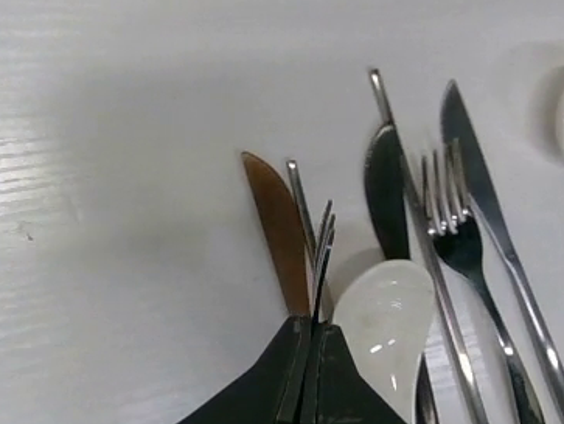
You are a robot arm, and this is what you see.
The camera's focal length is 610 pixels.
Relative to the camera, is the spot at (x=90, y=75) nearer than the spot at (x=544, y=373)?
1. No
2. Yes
2.
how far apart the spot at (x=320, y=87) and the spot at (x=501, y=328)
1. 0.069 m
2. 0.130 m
2.
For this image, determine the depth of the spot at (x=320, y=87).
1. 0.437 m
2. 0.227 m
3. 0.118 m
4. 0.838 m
2.
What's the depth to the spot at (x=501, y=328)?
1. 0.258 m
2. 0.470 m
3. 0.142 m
1.
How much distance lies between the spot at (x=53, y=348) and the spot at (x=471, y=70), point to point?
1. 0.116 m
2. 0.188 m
2.
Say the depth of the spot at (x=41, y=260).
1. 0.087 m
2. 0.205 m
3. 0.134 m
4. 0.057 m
2.
